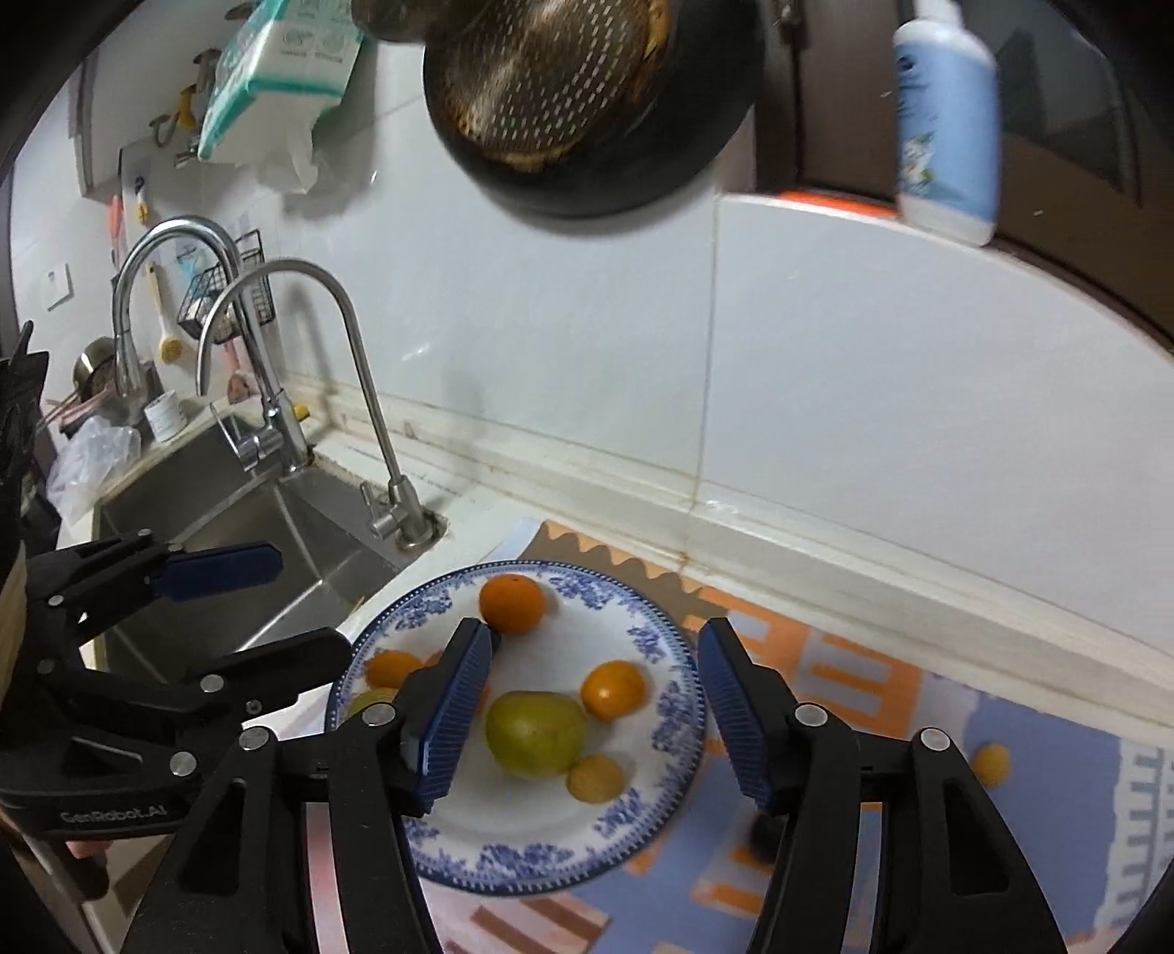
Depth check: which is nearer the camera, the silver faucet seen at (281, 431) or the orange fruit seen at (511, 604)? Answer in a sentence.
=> Out of the silver faucet seen at (281, 431) and the orange fruit seen at (511, 604), closest to the camera is the orange fruit.
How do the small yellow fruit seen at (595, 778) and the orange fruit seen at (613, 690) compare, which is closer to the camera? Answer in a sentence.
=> From the camera's viewpoint, the closer of the small yellow fruit seen at (595, 778) and the orange fruit seen at (613, 690) is the small yellow fruit.
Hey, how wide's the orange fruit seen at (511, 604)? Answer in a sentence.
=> The orange fruit seen at (511, 604) is roughly 4.0 cm across.
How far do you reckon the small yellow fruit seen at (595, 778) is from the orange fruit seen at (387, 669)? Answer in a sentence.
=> Between the small yellow fruit seen at (595, 778) and the orange fruit seen at (387, 669), the distance is 13.0 cm.
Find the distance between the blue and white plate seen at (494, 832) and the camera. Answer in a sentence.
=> In this image, the depth of the blue and white plate seen at (494, 832) is roughly 17.7 cm.
